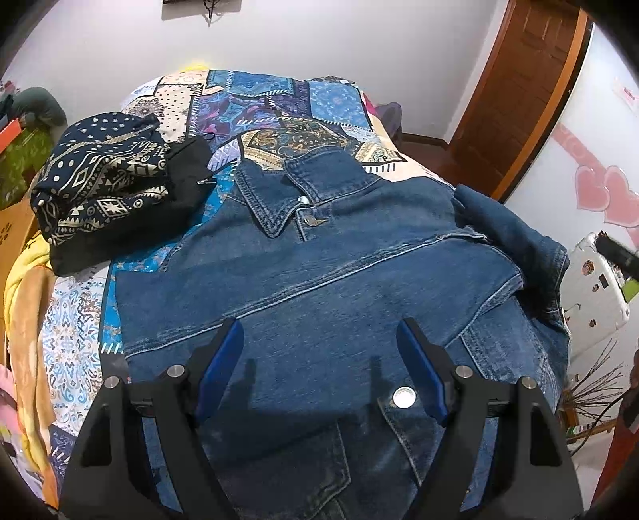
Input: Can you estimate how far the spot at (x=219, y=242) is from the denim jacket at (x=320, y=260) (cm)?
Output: roughly 11.3cm
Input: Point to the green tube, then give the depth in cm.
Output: no green tube visible
